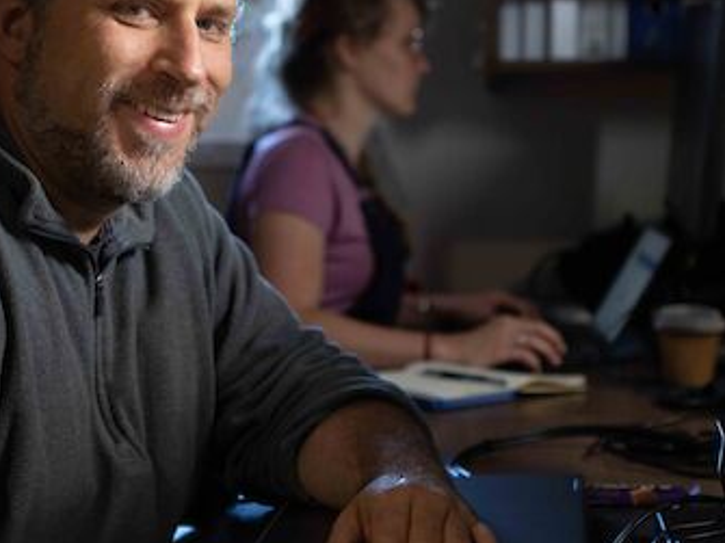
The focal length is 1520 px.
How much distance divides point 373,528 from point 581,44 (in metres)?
2.14

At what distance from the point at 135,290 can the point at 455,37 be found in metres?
2.06

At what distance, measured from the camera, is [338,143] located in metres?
2.74

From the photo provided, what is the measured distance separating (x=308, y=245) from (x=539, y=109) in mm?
1017

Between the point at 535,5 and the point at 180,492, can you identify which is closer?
the point at 180,492

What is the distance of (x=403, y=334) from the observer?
2.32 m

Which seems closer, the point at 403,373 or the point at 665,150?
the point at 403,373

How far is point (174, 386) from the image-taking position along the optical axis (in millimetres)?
1416

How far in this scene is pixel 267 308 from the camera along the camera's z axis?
1.57 m

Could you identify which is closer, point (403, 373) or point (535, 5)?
point (403, 373)

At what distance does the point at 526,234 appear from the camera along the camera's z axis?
11.1 feet

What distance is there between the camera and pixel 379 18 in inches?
111

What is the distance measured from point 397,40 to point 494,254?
736 mm

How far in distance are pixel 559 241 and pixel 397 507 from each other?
2.36 meters

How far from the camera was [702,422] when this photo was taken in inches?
67.0

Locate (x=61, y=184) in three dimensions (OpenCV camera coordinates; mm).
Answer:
(-265, -76, 1334)

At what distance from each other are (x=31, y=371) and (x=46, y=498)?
0.38 feet

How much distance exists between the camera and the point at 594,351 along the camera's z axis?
7.43ft

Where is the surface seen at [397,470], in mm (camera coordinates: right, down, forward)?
(28, 162, 1234)

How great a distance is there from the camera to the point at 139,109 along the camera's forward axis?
1.30 meters

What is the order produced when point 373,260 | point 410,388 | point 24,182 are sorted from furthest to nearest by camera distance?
point 373,260 → point 410,388 → point 24,182

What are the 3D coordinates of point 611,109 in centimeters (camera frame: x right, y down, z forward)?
(55, -36, 334)

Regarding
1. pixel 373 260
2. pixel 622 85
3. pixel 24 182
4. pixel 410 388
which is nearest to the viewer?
pixel 24 182
